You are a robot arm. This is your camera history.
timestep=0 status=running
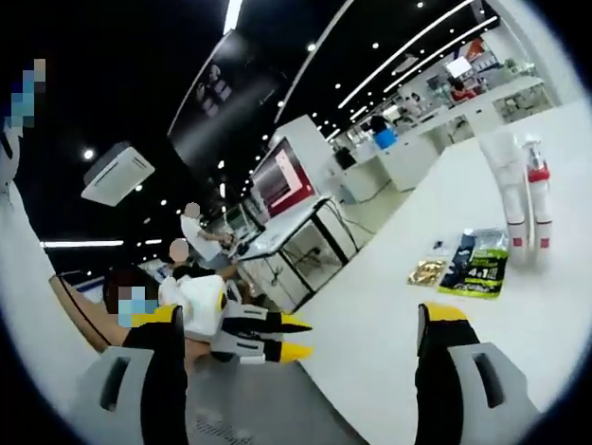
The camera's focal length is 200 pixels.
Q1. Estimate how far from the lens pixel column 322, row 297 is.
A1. About 0.5 meters.

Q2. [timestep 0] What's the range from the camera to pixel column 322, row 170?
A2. About 4.4 meters.

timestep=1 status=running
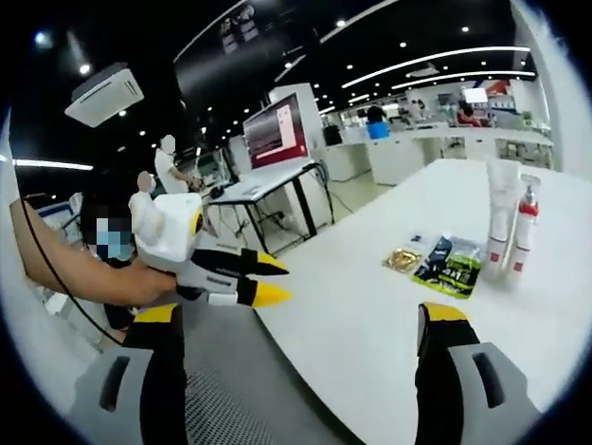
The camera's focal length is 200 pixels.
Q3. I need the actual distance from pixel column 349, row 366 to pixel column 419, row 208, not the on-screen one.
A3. About 0.5 meters.

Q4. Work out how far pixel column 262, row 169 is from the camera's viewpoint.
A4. About 0.8 meters.

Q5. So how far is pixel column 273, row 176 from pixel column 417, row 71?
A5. About 5.8 meters.

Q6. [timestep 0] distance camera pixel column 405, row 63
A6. About 3.5 meters.

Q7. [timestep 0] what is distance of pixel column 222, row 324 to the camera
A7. About 0.2 meters.

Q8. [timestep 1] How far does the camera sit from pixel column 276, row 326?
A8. About 0.3 meters.

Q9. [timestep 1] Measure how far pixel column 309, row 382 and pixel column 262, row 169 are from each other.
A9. About 0.7 meters.

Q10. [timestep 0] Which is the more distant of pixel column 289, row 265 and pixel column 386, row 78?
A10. Pixel column 386, row 78.

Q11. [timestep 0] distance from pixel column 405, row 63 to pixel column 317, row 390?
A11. About 6.3 meters.

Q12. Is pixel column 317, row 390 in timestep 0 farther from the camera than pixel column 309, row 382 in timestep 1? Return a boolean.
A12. True

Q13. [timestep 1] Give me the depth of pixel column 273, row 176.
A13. About 0.6 meters.

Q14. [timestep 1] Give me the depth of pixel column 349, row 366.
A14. About 0.2 meters.

